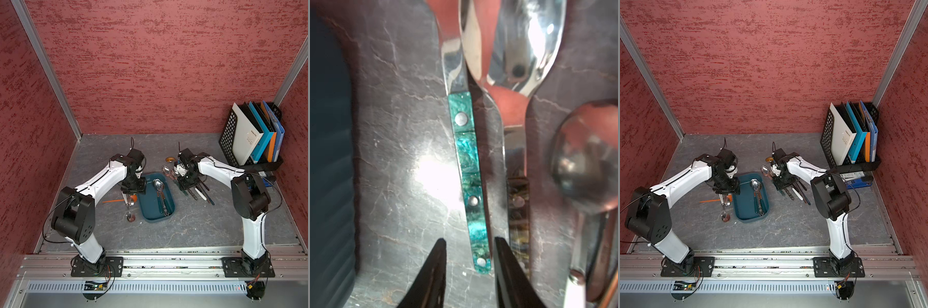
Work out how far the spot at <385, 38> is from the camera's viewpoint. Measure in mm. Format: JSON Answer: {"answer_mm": 93}
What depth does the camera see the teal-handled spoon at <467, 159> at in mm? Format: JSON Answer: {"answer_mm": 96}
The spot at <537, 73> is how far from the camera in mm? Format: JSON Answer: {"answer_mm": 77}
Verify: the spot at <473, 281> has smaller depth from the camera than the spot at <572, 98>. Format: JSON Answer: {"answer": false}
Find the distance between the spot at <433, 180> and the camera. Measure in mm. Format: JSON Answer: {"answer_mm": 115}
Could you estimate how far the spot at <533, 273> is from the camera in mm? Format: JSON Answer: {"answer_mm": 125}
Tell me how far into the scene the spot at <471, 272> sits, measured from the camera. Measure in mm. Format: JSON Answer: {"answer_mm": 135}
